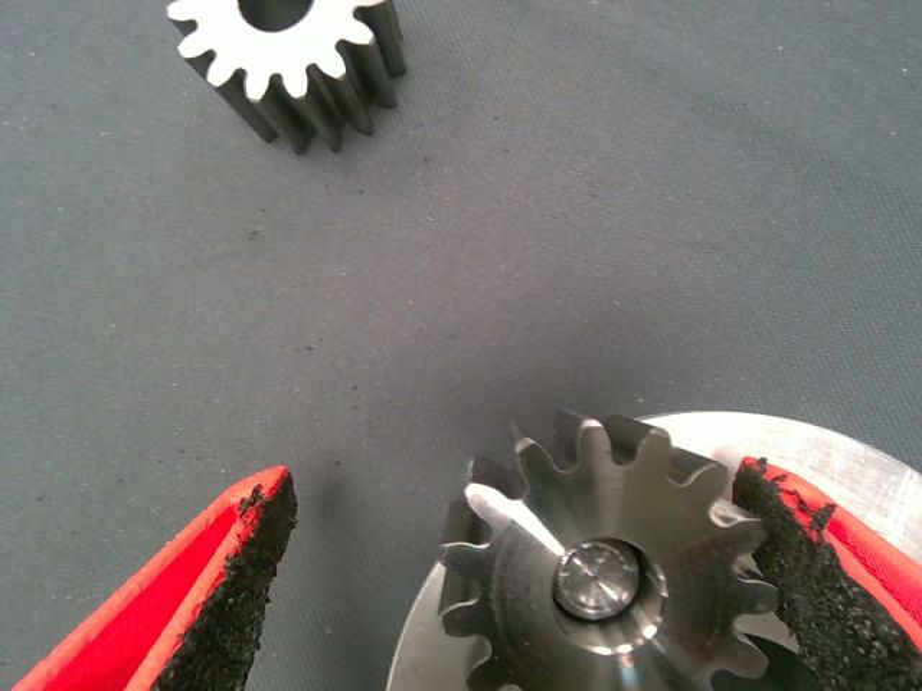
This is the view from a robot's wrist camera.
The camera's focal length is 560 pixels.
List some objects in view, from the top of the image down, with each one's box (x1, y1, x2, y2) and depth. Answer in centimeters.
1. metal gear: [167, 0, 405, 153], 10.0 cm
2. round metal plate: [388, 412, 922, 691], 10.9 cm
3. metal gear: [439, 413, 776, 691], 8.5 cm

